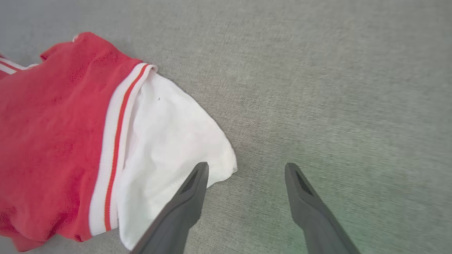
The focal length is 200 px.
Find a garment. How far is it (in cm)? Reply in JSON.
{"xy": [65, 100], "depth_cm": 15.5}
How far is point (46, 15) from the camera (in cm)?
25.2
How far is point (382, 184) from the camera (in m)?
0.122
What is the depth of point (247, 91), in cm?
15.3
